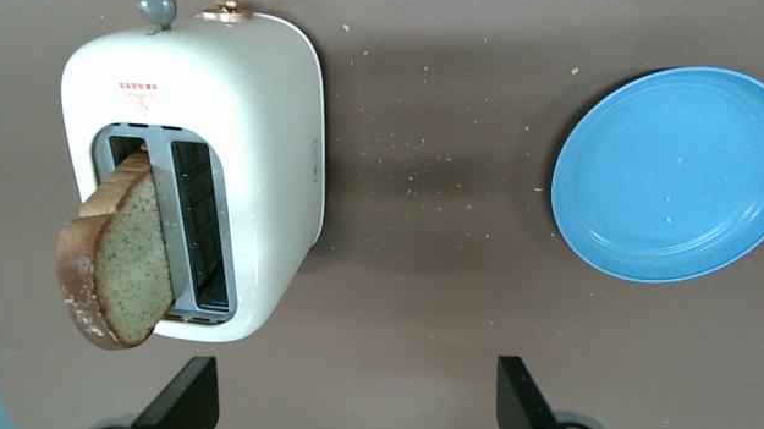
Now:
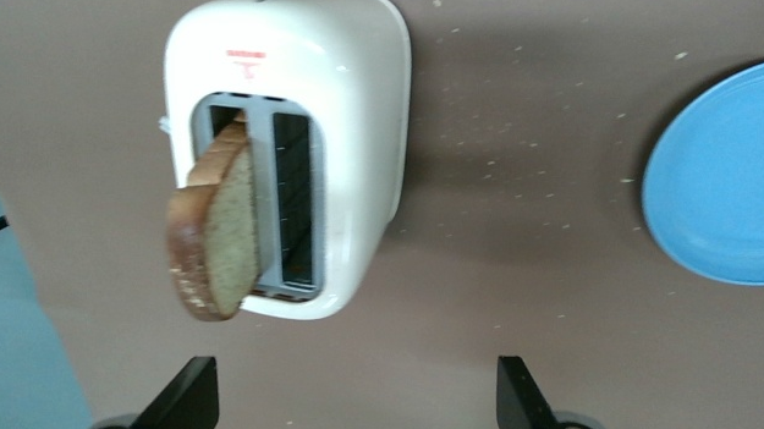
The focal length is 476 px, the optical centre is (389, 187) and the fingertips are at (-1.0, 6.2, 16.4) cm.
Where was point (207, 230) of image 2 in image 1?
[101, 259]
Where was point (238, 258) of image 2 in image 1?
[145, 284]
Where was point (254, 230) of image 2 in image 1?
[165, 256]
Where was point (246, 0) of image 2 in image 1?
[137, 34]
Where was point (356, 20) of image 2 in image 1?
[255, 49]
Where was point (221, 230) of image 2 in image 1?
[120, 258]
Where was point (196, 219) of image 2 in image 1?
[89, 249]
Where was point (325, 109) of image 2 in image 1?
[223, 136]
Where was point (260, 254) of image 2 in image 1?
[173, 280]
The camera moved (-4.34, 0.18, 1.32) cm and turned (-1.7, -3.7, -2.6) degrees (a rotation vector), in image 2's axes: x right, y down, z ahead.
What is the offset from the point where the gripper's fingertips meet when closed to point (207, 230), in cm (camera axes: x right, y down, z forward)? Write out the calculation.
In image 1: (101, 259)
Lens distortion: small
Corrected for the turn = (101, 259) rotated by (1.7, 3.7, 2.6) degrees = (140, 230)
Shift in x = 140 - 207 = -67 px
Pixels from centre = 140 - 389 = -249 px
Depth = (focal length * move right - pixels from centre * move ahead) / shift = (476 * (-4.34) - (-249) * 1.32) / (-67) = (-2065.84 - (-328.68)) / (-67) = -1737.16 / (-67) = 25.9 cm
Right of the camera = (x - centre x) * depth / focal length = (207 - 389) * 25.9 / 476 = -9.9 cm
Down from the camera = (y - centre y) * depth / focal length = (230 - 187) * 25.9 / 476 = 2.3 cm
Offset = (right, down, depth) - fingertips = (-9.9, 2.3, 25.9) - (-1.0, 6.2, 16.4) = (-8.9, -3.9, 9.5) cm
Would closing now pinch that exact spot? no
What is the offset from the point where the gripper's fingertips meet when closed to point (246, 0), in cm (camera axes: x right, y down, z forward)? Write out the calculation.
In image 1: (137, 34)
Lens distortion: small
Corrected for the turn = (137, 34) rotated by (1.7, 3.7, 2.6) degrees = (180, 13)
Shift in x = 180 - 246 = -66 px
Pixels from centre = 180 - 389 = -209 px
Depth = (focal length * move right - pixels from centre * move ahead) / shift = (476 * (-4.34) - (-209) * 1.32) / (-66) = (-2065.84 - (-275.88)) / (-66) = -1789.96 / (-66) = 27.1 cm
Right of the camera ~ -8.2 cm
Down from the camera ~ -10.8 cm
Offset = (right, down, depth) - fingertips = (-8.2, -10.8, 27.1) - (-1.0, 6.2, 16.4) = (-7.2, -17.0, 10.7) cm
Would closing now pinch that exact spot? no
